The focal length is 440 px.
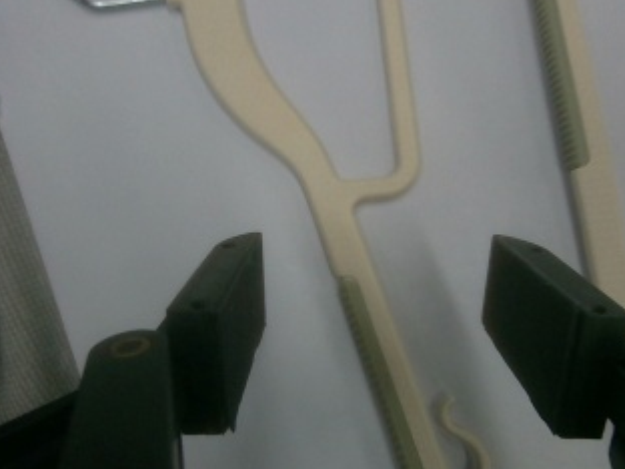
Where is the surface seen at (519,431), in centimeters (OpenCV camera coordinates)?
(5.8, 5.6, 11.9)

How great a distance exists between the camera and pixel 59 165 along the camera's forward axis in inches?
5.79

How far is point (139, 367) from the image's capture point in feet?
0.209

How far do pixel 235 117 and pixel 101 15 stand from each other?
0.062 metres

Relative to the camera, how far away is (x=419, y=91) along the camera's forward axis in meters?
0.137

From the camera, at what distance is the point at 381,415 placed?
0.409ft

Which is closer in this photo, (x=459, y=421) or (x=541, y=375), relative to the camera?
(x=541, y=375)

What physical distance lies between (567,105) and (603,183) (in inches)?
1.04

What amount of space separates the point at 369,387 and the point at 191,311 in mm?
74

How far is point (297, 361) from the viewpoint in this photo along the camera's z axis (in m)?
0.129

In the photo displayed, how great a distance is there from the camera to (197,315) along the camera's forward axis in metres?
0.069

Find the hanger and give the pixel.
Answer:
[263, 105]

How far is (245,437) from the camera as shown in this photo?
5.04 inches

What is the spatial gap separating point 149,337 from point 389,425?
81 millimetres

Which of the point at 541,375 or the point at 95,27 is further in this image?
the point at 95,27

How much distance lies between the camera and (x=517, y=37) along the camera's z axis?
5.37 inches

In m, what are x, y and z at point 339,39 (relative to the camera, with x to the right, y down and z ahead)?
(0.009, -0.064, 0.143)
